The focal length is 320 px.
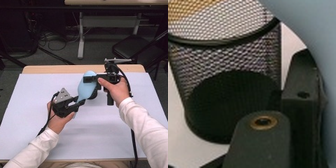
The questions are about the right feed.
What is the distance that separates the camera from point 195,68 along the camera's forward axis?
0.21m

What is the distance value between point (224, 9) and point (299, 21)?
0.19 m

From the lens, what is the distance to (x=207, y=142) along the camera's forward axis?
0.884ft

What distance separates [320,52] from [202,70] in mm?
136

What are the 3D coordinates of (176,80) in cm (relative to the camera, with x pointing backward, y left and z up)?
(-24.3, 5.0, 0.3)

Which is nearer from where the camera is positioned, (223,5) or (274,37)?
(274,37)

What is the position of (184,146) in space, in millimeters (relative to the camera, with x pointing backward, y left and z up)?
(-269, 49, -48)

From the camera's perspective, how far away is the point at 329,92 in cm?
9.0

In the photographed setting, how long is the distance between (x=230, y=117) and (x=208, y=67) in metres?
0.05

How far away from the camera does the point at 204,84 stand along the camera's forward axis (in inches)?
8.89

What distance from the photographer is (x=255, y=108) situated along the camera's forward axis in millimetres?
246

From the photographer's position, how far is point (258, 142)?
0.07 m

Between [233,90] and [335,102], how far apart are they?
14.4 cm

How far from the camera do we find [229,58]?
0.21 m

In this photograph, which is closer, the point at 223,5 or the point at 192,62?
the point at 192,62

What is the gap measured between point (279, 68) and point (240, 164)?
7.25 inches

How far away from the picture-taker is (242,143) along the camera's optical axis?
2.73 inches

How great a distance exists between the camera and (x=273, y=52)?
0.23m

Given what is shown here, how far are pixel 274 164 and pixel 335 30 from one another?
0.04m

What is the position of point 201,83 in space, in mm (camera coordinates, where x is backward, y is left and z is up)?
(-226, 32, 1)
